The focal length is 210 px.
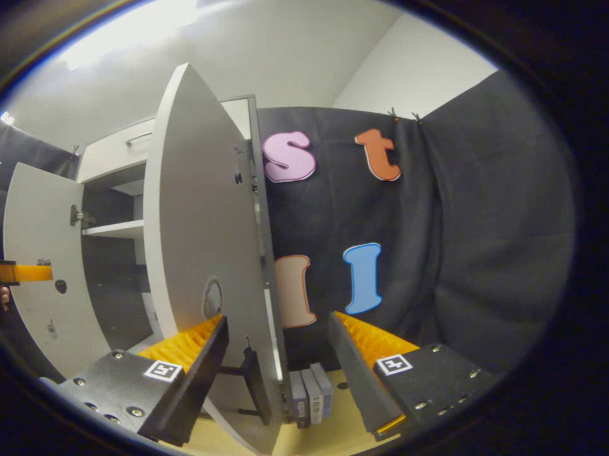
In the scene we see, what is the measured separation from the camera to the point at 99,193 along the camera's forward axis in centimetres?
36.2

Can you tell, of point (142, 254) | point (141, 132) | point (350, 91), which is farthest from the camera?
point (350, 91)

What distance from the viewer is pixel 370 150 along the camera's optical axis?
0.782 m

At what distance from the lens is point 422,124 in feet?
2.666

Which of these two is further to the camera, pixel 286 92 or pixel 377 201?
pixel 286 92

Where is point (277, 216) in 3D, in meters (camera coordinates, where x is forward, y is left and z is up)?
(0.678, 0.090, 0.042)

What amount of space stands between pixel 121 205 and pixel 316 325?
84.7 centimetres

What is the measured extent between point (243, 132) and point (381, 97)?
4.970 ft

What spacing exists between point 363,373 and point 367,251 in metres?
0.685

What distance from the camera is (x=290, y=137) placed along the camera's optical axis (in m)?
0.728

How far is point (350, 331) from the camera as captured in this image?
0.374 ft

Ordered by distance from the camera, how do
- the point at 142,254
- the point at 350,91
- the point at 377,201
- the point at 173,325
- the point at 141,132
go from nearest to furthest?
the point at 173,325 → the point at 141,132 → the point at 142,254 → the point at 377,201 → the point at 350,91

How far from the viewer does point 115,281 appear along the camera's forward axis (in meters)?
0.408

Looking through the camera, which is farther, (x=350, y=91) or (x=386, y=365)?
(x=350, y=91)

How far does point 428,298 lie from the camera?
77.3 centimetres

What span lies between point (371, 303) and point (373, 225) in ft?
1.113

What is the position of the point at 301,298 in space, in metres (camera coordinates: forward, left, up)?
(0.658, 0.006, -0.272)

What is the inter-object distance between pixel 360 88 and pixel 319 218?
176.7 centimetres

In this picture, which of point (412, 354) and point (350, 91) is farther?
point (350, 91)

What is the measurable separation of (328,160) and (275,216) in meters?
0.320

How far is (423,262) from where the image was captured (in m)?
0.747

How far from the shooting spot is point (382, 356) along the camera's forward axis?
0.266 ft

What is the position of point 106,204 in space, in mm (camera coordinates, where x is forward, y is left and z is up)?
(399, 590, 90)
